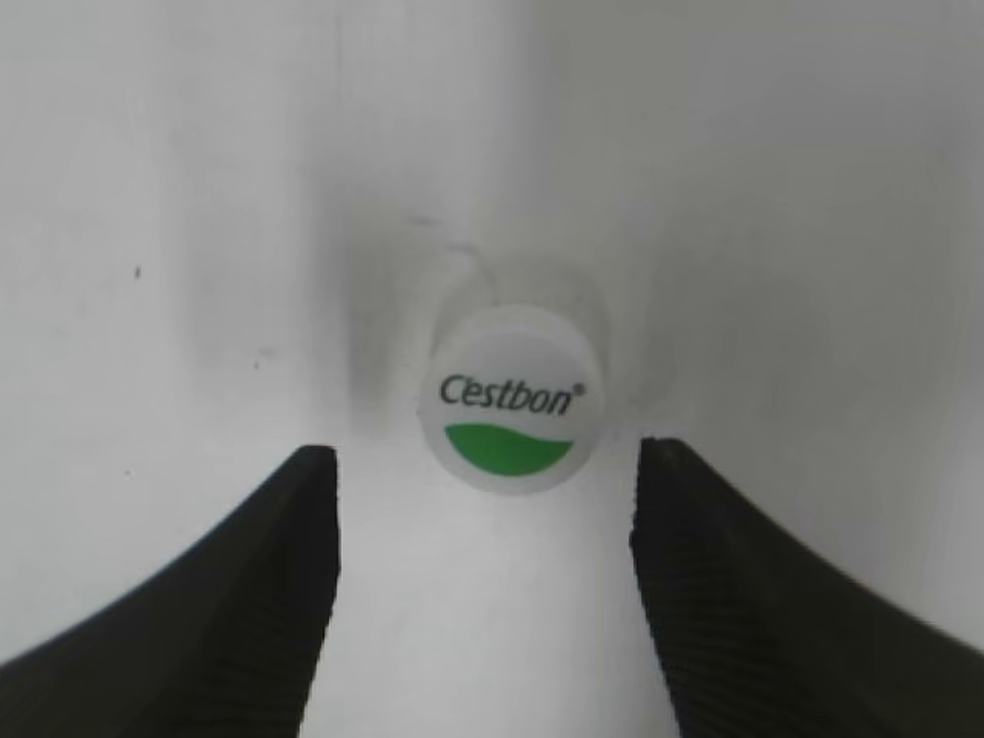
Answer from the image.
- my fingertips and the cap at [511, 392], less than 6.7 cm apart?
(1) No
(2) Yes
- 2
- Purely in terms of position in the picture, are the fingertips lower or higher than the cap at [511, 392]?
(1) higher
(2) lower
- 2
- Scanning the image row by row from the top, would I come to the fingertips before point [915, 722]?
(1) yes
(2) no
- 1
